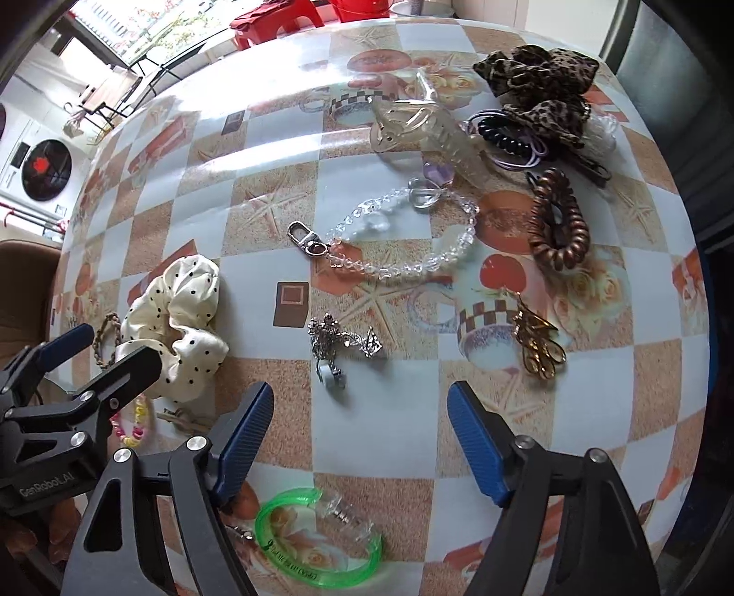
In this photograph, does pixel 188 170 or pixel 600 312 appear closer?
pixel 600 312

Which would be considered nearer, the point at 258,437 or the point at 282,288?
the point at 258,437

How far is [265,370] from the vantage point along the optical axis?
6.03 inches

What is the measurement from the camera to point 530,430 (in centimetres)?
12.2

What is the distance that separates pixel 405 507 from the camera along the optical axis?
0.128 metres

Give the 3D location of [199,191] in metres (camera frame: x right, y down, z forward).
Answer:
(-0.128, -0.098, 0.185)

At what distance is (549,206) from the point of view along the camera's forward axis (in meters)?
0.120

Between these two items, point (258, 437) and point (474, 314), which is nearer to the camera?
point (258, 437)

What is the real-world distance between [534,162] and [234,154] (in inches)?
8.49

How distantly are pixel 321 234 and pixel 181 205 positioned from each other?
135 mm

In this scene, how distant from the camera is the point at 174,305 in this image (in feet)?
0.470

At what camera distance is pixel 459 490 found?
4.89 inches

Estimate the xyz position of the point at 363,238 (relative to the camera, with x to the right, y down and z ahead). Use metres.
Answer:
(0.002, -0.041, 0.153)

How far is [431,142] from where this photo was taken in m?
0.148

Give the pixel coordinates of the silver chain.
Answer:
[326, 337]

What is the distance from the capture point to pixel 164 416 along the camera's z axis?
0.160 m

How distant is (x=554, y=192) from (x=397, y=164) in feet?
0.313

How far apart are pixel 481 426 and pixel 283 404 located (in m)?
0.107
